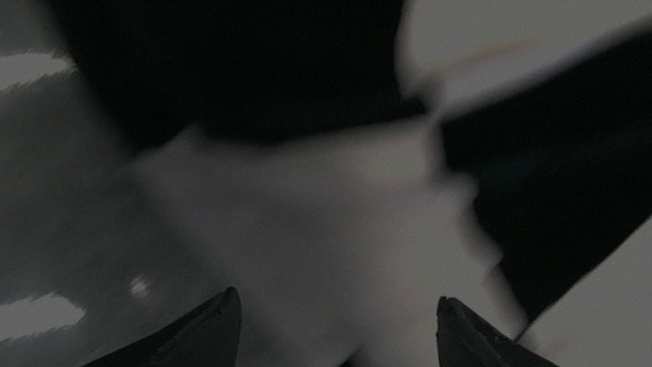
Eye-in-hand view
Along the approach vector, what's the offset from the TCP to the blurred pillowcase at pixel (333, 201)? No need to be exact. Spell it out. eleven centimetres
